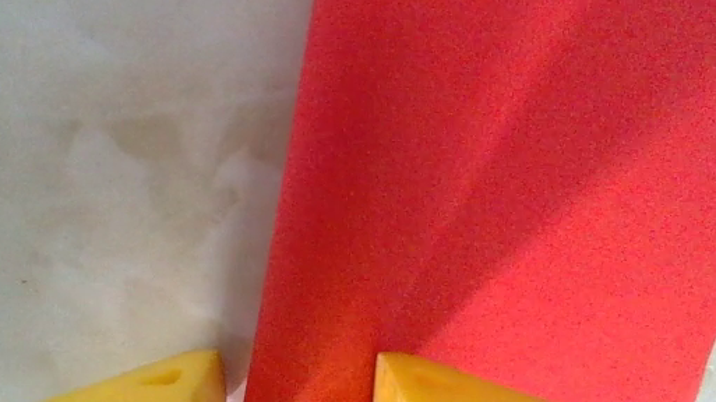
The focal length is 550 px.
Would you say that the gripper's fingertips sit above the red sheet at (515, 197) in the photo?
No.
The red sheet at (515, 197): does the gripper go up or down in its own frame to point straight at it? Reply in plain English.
For pointing at the red sheet at (515, 197), the required vertical shift in the gripper's frame is up.
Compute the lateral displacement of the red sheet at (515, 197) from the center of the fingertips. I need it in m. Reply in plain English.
The left-right offset of the red sheet at (515, 197) with respect to the end effector is 0.036 meters right.
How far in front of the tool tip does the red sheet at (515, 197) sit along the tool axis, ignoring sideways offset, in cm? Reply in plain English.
In the pointing direction, the distance still to close between the jaws and the red sheet at (515, 197) is 1.2 centimeters.
